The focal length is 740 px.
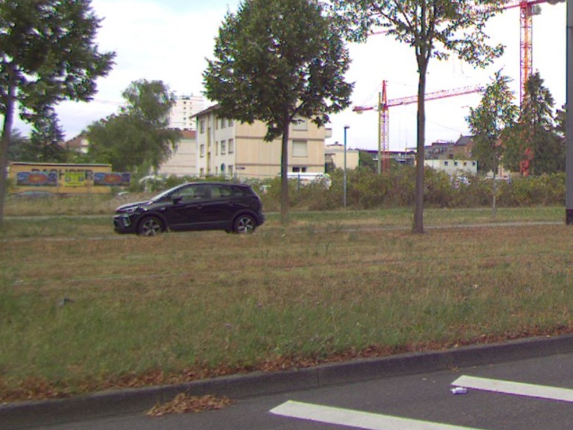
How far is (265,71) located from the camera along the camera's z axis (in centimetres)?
2830

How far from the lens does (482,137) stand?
3379 centimetres

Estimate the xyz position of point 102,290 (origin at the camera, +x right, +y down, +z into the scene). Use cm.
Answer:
(-194, 77, 887)

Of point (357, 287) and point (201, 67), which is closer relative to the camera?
point (357, 287)

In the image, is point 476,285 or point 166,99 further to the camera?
point 166,99

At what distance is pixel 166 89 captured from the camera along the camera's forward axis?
264 feet

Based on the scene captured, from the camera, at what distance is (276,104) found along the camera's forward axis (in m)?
31.6

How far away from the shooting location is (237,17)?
30.4 metres

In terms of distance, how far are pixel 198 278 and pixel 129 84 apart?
7256 cm

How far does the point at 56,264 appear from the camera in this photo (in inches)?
447

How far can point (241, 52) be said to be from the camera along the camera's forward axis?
2852cm

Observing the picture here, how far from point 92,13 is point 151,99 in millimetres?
48590

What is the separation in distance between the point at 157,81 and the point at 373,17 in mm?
63269

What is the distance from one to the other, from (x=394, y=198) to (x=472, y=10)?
24717 millimetres

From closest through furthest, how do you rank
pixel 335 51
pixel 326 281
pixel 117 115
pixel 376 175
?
pixel 326 281 → pixel 335 51 → pixel 376 175 → pixel 117 115

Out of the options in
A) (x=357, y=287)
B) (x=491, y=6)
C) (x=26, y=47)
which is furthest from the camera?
(x=26, y=47)

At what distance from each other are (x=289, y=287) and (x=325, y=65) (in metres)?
23.2

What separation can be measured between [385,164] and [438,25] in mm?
25797

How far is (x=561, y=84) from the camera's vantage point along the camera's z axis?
20.4 metres

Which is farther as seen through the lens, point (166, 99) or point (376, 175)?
point (166, 99)

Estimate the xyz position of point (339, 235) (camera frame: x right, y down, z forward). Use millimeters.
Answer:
(1197, 445, 16785)

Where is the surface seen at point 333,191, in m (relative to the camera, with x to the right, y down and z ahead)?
(2.68, -1.29, 42.32)

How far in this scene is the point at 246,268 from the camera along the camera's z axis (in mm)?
10448
